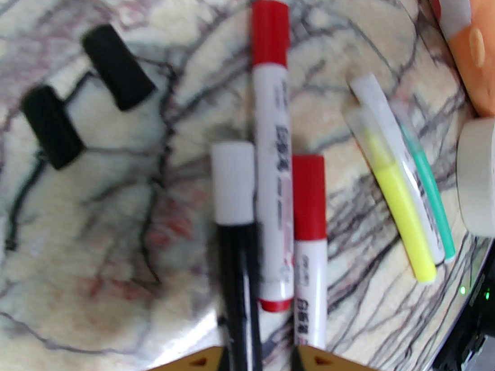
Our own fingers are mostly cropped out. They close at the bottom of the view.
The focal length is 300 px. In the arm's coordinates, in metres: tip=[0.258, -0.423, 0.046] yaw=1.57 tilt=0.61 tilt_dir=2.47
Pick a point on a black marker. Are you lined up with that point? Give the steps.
Black marker: at (238, 265)
Spot straight below the gripper: (212, 312)
Gap right in the image ≈ 0.007 m
Gap up in the image ≈ 0.024 m
Image right, in the arm's axes = (cos(yaw), sin(yaw)) = (cos(1.57), sin(1.57)) = (0.001, 1.000)
Image up, in the arm's axes = (-sin(yaw), cos(yaw)) = (-1.000, 0.001)
Move = gap right · image right + gap up · image up = 0.007 · (0.001, 1.000) + 0.024 · (-1.000, 0.001) = (-0.024, 0.007) m
Goal = tip + move = (0.258, -0.423) + (-0.024, 0.007) = (0.234, -0.416) m
Distance to move = √((-0.024)² + 0.007²) = 0.025 m
Lined up (within 0.02 m)? 0.025 ≥ 0.02, so no
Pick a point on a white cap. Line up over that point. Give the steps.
White cap: at (232, 189)
Spot straight below the gripper: (212, 312)
Gap right in the image ≈ 0.005 m
Gap up in the image ≈ 0.053 m
Image right, in the arm's axes = (cos(yaw), sin(yaw)) = (cos(1.57), sin(1.57)) = (0.001, 1.000)
Image up, in the arm's axes = (-sin(yaw), cos(yaw)) = (-1.000, 0.001)
Move = gap right · image right + gap up · image up = 0.005 · (0.001, 1.000) + 0.053 · (-1.000, 0.001) = (-0.053, 0.005) m
Goal = tip + move = (0.258, -0.423) + (-0.053, 0.005) = (0.205, -0.418) m
Distance to move = √((-0.053)² + 0.005²) = 0.053 m
Lined up before the move (within 0.02 m)? 0.053 ≥ 0.02, so no
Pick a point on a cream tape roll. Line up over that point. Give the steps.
Cream tape roll: at (486, 176)
Spot straight below the gripper: (212, 312)
Gap right in the image ≈ 0.213 m
Gap up in the image ≈ 0.072 m
Image right, in the arm's axes = (cos(yaw), sin(yaw)) = (cos(1.57), sin(1.57)) = (0.001, 1.000)
Image up, in the arm's axes = (-sin(yaw), cos(yaw)) = (-1.000, 0.001)
Move = gap right · image right + gap up · image up = 0.213 · (0.001, 1.000) + 0.072 · (-1.000, 0.001) = (-0.072, 0.213) m
Goal = tip + move = (0.258, -0.423) + (-0.072, 0.213) = (0.186, -0.210) m
Distance to move = √((-0.072)² + 0.213²) = 0.225 m
Lined up before the move (within 0.02 m)? 0.225 ≥ 0.02, so no
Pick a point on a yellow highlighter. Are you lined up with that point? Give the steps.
Yellow highlighter: at (405, 203)
Spot straight below the gripper: (212, 312)
Gap right in the image ≈ 0.113 m
Gap up in the image ≈ 0.048 m
Image right, in the arm's axes = (cos(yaw), sin(yaw)) = (cos(1.57), sin(1.57)) = (0.001, 1.000)
Image up, in the arm's axes = (-sin(yaw), cos(yaw)) = (-1.000, 0.001)
Move = gap right · image right + gap up · image up = 0.113 · (0.001, 1.000) + 0.048 · (-1.000, 0.001) = (-0.048, 0.113) m
Goal = tip + move = (0.258, -0.423) + (-0.048, 0.113) = (0.210, -0.310) m
Distance to move = √((-0.048)² + 0.113²) = 0.123 m
Lined up (within 0.02 m)? 0.123 ≥ 0.02, so no
